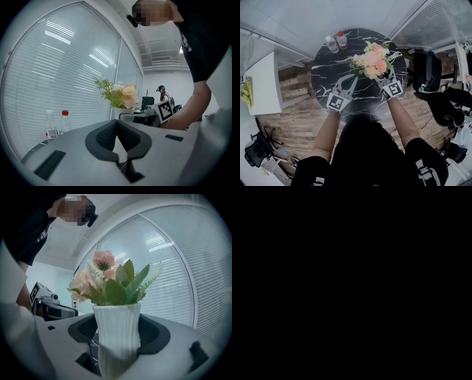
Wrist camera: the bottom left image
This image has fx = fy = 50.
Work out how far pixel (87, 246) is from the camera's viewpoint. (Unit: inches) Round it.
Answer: 59
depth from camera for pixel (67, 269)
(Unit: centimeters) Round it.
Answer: 208
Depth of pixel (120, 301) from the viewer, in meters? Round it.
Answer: 0.06
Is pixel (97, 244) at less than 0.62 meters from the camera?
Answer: no
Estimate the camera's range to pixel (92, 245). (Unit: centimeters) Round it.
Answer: 122
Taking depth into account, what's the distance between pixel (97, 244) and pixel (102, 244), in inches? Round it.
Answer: 7
